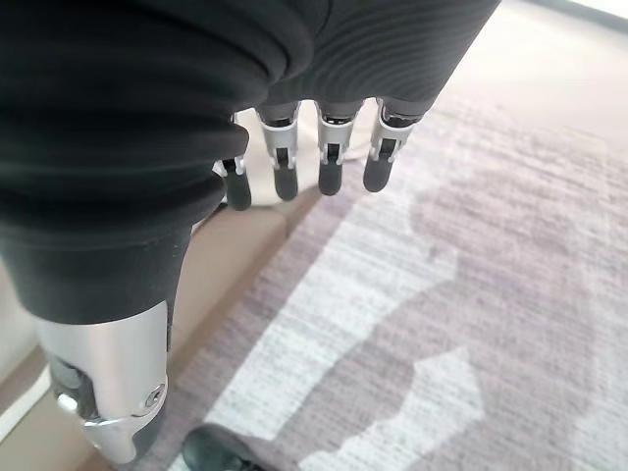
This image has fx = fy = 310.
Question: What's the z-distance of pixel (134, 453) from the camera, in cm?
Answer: Roughly 8cm.

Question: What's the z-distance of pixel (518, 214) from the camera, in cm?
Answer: Roughly 61cm.

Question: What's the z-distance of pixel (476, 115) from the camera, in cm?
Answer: Roughly 76cm.

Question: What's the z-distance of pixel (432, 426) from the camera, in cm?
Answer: Roughly 43cm.

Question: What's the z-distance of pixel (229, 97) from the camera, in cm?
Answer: Roughly 6cm.

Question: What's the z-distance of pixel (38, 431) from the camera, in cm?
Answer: Roughly 26cm.

